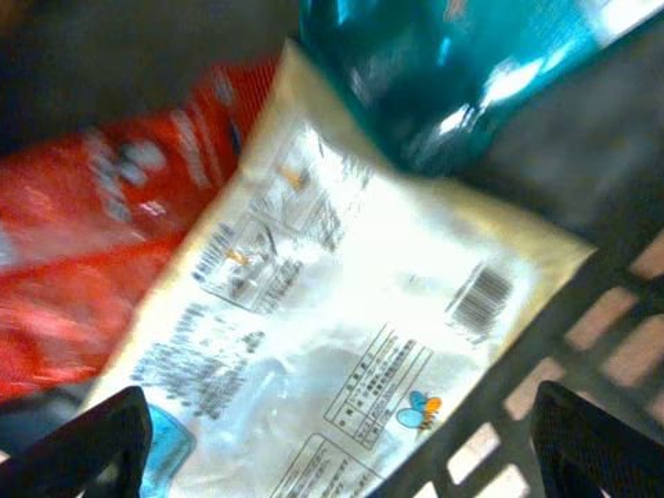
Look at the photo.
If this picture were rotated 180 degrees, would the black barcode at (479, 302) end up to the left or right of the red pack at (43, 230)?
left

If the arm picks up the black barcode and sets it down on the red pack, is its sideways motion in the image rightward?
no

